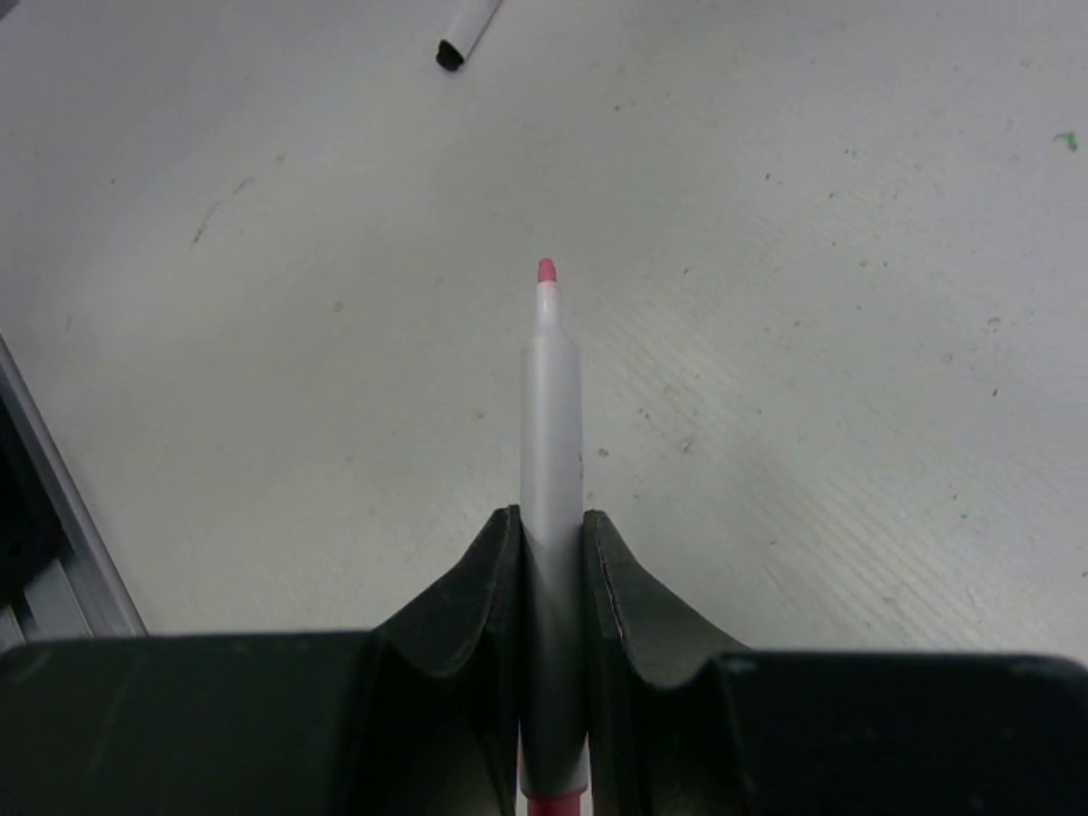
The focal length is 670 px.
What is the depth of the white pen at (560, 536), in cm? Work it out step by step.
True size ≈ 1.0 cm
Edges: (526, 537), (580, 536)
Size in pixels = √((580 − 526)² + (537 − 536)²) = 54 px
Distance from the camera = focal length × true size ÷ size in pixels = 670 × 1.0 ÷ 54 = 12.4 cm
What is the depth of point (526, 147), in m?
0.281
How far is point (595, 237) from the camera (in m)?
0.261
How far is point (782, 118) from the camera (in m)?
0.252
